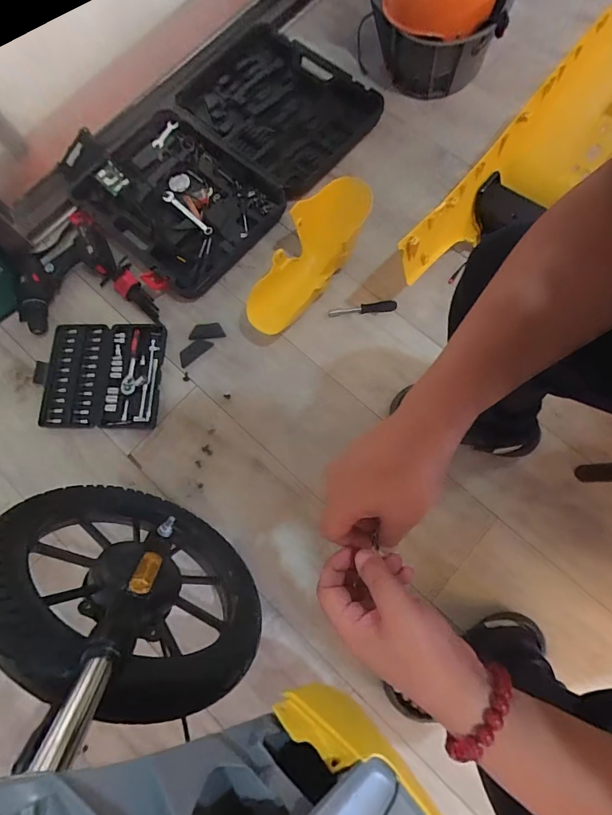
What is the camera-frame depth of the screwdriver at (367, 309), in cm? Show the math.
Edges: (327, 312), (397, 305)
Actual size parallel to the image plane: about 15.2 cm
Size in the image = sqrt((397 - 327)^2 + (312 - 305)^2) = 70 px
Focal length: about 410 px
Distance = focal length * actual size / size in the image = 410 * 15.2 / 70 = 89.0 cm
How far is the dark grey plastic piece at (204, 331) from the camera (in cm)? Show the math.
Edges: (188, 336), (225, 333)
Actual size parallel to the image plane: about 8.0 cm
Size in the image = sqrt((225 - 188)^2 + (336 - 333)^2) = 37 px
Distance = focal length * actual size / size in the image = 410 * 8.0 / 37 = 88.6 cm
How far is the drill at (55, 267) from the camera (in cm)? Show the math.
Edges: (76, 210), (35, 335)
Actual size parallel to the image plane: about 29.2 cm
Size in the image = sqrt((76 - 35)^2 + (335 - 210)^2) = 132 px
Distance = focal length * actual size / size in the image = 410 * 29.2 / 132 = 90.7 cm
